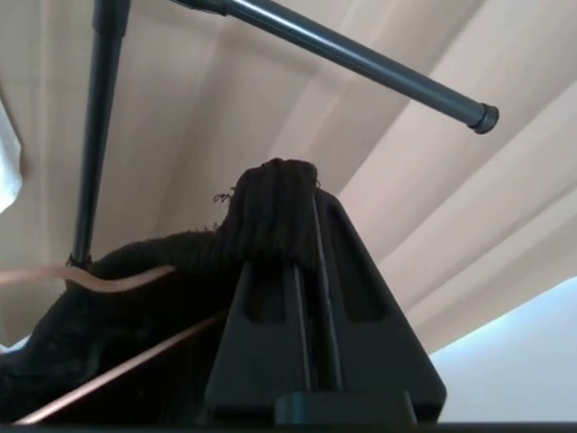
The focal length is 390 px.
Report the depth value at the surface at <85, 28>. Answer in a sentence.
From where the picture was taken, the surface at <85, 28> is about 45.3 cm away.
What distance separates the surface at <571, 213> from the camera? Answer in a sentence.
Looking through the camera, the surface at <571, 213> is about 60.3 cm away.
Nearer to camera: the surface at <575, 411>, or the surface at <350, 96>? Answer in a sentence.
Depth-wise, of the surface at <575, 411> and the surface at <350, 96>, the nearer is the surface at <350, 96>.
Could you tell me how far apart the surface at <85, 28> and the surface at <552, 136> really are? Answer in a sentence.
The distance from the surface at <85, 28> to the surface at <552, 136> is 59.7 cm.
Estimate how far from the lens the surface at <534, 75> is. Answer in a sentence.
Looking through the camera, the surface at <534, 75> is about 44.6 cm away.
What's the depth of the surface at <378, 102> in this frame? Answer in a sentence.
The distance between the lens and the surface at <378, 102> is 49.4 cm.
